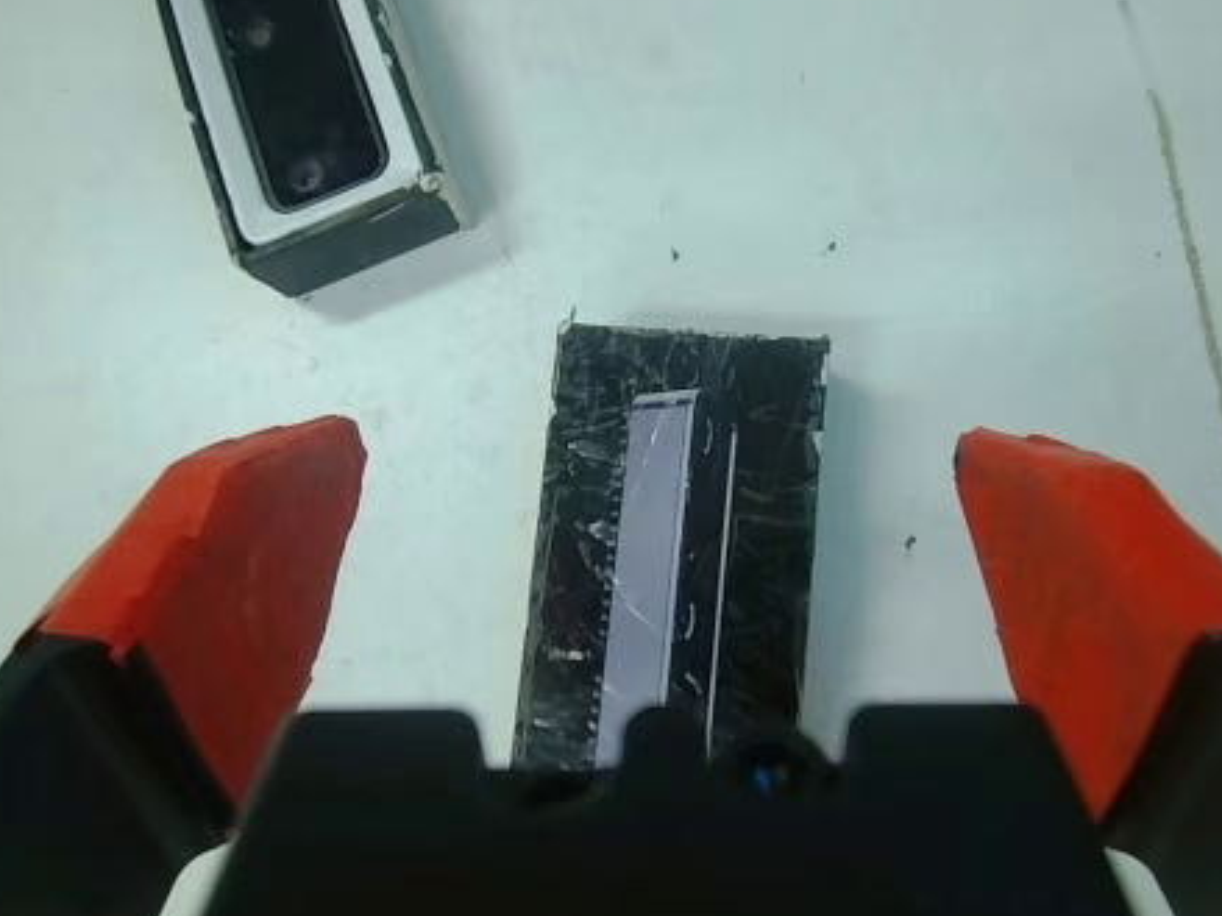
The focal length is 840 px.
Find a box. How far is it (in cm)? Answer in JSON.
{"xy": [424, 187], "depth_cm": 18.3}
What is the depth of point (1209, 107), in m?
0.178
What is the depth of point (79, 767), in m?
0.071
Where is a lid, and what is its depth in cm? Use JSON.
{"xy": [675, 558], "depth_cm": 16.4}
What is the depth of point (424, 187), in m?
0.183
